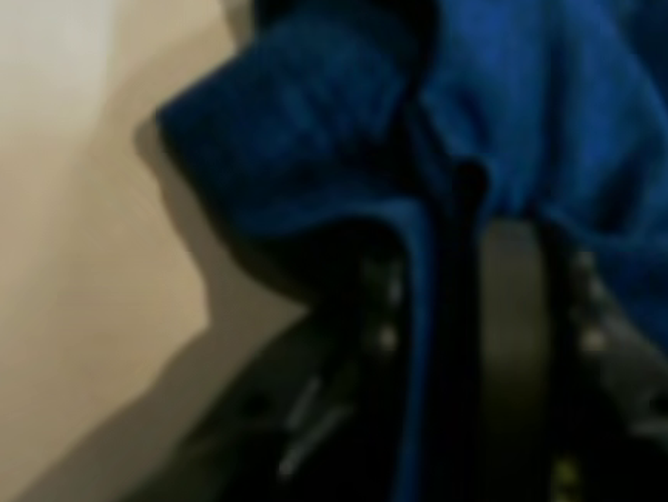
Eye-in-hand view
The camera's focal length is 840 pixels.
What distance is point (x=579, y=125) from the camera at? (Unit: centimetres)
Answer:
Roughly 12.0 cm.
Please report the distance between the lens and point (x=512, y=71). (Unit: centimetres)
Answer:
It's roughly 11.8 cm from the lens.
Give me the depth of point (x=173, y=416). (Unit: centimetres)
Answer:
12.6 cm.
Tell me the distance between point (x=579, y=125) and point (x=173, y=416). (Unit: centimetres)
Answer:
Roughly 7.3 cm.
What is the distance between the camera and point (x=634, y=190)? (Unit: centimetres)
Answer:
Around 12.5 cm.
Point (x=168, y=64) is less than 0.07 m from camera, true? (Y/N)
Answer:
N
